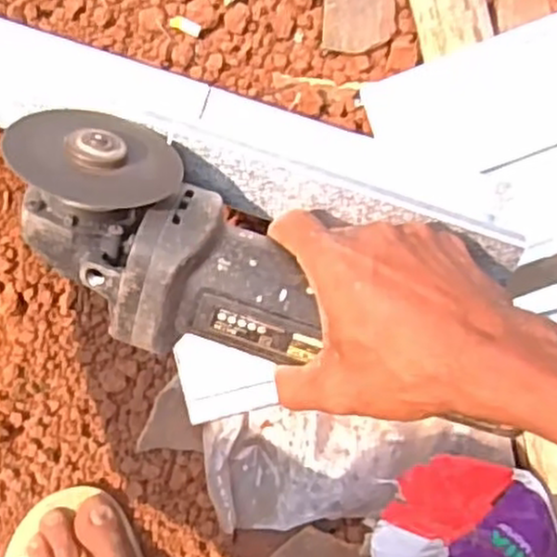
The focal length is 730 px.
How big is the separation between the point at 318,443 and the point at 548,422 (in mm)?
215

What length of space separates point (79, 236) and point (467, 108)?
26.0 cm

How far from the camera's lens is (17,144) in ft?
1.03

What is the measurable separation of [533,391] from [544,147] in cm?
22.0

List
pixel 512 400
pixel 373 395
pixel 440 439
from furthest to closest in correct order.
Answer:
1. pixel 440 439
2. pixel 373 395
3. pixel 512 400

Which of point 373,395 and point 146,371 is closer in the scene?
point 373,395

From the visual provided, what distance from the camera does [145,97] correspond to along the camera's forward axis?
1.422 feet

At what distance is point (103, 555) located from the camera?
0.48 m

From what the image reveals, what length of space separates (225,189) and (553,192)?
0.666ft

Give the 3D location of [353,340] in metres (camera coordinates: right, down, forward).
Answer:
(0.031, 0.026, 0.321)

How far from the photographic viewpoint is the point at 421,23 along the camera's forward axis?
0.52 metres

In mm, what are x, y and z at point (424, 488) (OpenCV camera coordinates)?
(85, 124, 446)

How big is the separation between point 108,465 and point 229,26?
32.4cm

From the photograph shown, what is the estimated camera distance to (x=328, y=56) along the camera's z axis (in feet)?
1.75

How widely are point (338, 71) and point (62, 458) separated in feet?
1.11

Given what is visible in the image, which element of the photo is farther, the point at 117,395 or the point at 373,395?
the point at 117,395

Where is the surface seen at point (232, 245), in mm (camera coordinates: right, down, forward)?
(-22, -16, 347)

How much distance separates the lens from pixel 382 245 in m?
0.33

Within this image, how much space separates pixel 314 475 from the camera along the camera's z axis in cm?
47.6

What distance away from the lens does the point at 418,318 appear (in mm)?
309

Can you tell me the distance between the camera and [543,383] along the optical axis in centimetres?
28.6

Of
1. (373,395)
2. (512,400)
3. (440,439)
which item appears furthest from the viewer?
(440,439)
